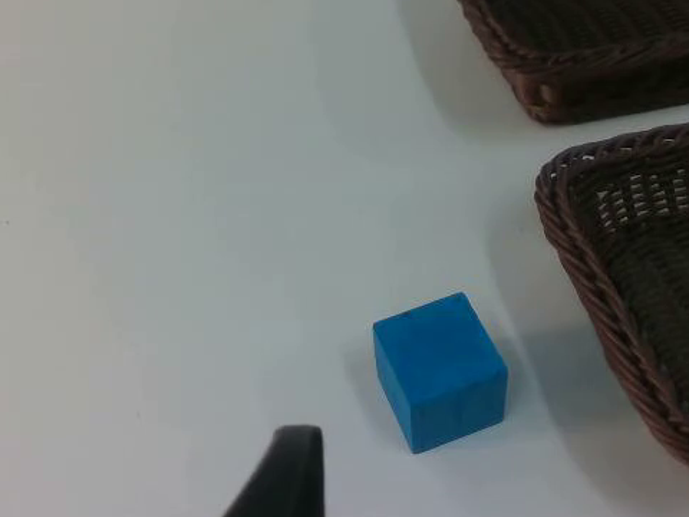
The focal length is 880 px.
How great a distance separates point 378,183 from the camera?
55.0 centimetres

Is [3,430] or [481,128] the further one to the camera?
[481,128]

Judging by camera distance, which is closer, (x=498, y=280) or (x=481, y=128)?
(x=498, y=280)

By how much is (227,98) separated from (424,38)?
150mm

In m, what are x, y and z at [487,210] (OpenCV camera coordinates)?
(0.086, -0.029, 0.528)

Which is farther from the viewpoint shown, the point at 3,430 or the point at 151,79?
the point at 151,79

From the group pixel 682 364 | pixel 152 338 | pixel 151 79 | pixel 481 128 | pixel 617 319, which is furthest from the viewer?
pixel 151 79

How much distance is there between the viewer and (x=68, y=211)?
0.555 m

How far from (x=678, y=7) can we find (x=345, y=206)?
0.279 metres

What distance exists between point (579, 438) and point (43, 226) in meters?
0.340

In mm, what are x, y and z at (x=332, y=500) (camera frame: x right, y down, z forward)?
(-6, 115, 420)

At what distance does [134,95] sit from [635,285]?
0.363m

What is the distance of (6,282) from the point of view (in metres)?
0.522

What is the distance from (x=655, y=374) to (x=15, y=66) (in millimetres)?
503

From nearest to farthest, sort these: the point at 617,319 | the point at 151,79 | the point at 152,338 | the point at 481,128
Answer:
1. the point at 617,319
2. the point at 152,338
3. the point at 481,128
4. the point at 151,79

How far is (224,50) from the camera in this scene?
647 millimetres

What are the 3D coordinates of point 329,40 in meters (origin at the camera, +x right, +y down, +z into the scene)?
(-0.011, -0.160, 0.645)

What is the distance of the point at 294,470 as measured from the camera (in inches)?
4.00

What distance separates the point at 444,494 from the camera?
1.369ft

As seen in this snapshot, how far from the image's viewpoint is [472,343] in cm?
41.3

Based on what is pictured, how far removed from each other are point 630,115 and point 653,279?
141mm

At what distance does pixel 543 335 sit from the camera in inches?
18.46

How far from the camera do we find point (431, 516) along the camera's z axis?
411 millimetres
